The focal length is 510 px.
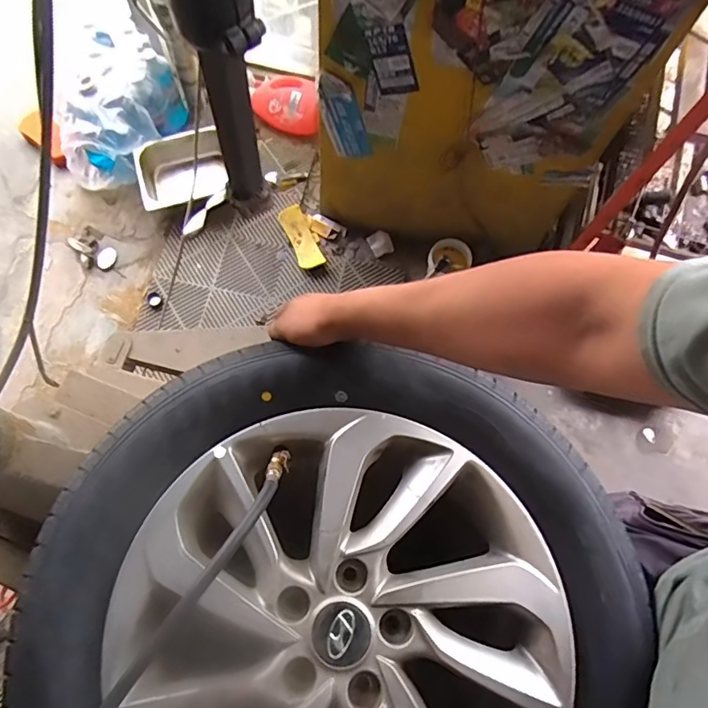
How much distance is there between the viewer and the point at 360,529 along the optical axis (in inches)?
21.50

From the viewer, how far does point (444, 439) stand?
1.834 feet

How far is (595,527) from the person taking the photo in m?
0.535

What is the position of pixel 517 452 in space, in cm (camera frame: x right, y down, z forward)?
(17.8, 10.8, 56.1)

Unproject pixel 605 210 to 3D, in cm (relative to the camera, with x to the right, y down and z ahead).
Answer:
(55.8, -31.6, 117.7)

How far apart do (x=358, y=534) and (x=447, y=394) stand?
0.181m

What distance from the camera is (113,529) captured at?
0.510m

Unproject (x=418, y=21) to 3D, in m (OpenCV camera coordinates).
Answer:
(0.128, -0.667, 1.063)

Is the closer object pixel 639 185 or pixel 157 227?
pixel 639 185

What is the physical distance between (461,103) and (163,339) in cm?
86.9

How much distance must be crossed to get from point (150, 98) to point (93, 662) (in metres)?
1.691

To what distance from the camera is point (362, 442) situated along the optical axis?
22.05 inches

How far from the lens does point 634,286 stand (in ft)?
1.089

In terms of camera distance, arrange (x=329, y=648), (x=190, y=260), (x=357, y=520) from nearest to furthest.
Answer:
(x=329, y=648)
(x=357, y=520)
(x=190, y=260)

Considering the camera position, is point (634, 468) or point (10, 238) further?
point (10, 238)

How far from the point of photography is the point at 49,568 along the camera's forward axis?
1.602 feet

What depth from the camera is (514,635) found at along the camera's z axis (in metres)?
0.528

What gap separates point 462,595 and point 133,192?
167.4cm

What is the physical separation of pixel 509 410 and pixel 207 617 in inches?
15.07

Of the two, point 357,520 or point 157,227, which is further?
point 157,227

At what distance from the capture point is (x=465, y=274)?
0.438 meters

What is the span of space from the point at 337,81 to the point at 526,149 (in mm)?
471

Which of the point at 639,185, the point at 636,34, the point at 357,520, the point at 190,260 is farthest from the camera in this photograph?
the point at 190,260
